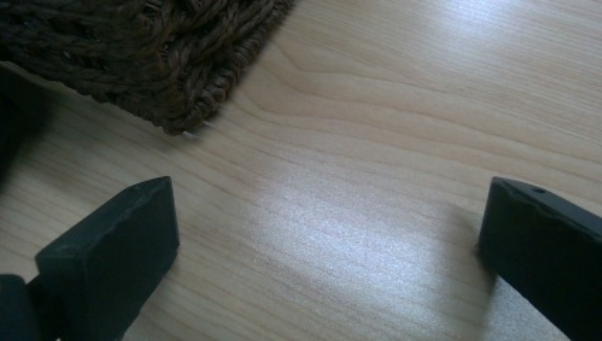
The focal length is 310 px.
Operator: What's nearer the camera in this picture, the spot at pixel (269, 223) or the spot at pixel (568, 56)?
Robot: The spot at pixel (269, 223) is nearer the lens.
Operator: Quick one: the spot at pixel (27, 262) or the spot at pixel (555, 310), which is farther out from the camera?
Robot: That would be the spot at pixel (27, 262).
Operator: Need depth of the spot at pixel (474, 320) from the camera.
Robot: Around 9.3 cm.
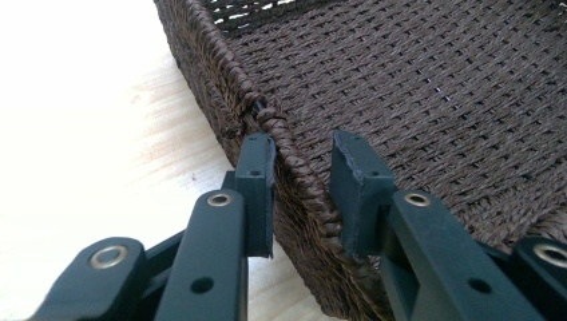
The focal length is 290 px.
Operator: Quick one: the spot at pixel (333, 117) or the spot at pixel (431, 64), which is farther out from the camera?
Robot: That would be the spot at pixel (431, 64).
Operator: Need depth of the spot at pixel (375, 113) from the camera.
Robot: Around 22.4 cm.
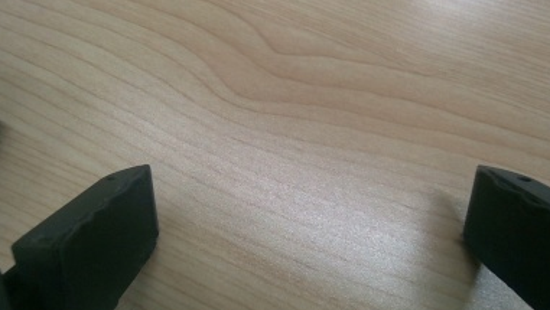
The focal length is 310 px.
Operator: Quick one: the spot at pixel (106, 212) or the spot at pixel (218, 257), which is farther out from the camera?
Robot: That would be the spot at pixel (218, 257).
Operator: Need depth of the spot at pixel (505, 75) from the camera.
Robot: Around 12.7 cm.
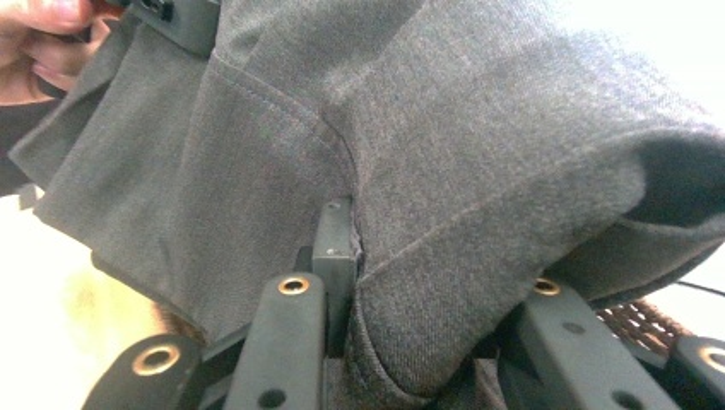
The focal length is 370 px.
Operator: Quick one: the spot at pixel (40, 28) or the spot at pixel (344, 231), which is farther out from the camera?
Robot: That would be the spot at pixel (40, 28).
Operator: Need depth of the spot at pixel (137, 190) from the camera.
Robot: Around 17.4 cm.
